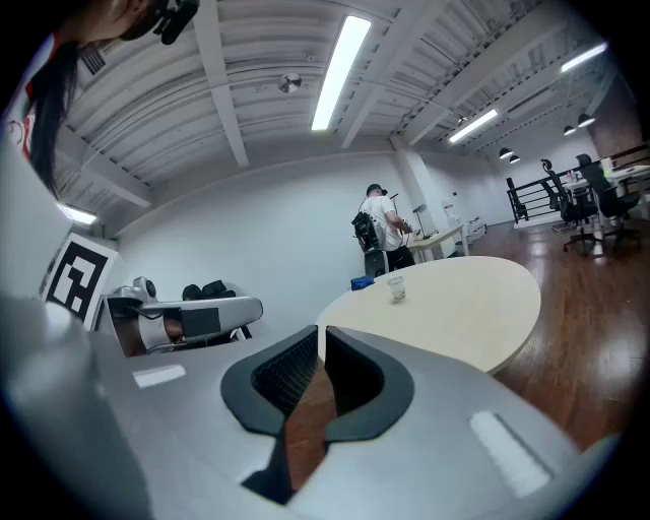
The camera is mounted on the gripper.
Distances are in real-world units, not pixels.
<question>Quick check: how far is the spot at pixel (223, 132) from the spot at pixel (336, 207)? Reply in plain English.</question>
<answer>approx 1.87 m</answer>
<question>What's the z-distance of the spot at pixel (336, 207) from the camera? Reply in plain English.</question>
<answer>About 2.28 m.</answer>
<question>Range to the spot at pixel (393, 146)? Reply in plain English.</question>
<answer>It's roughly 2.62 m from the lens.</answer>
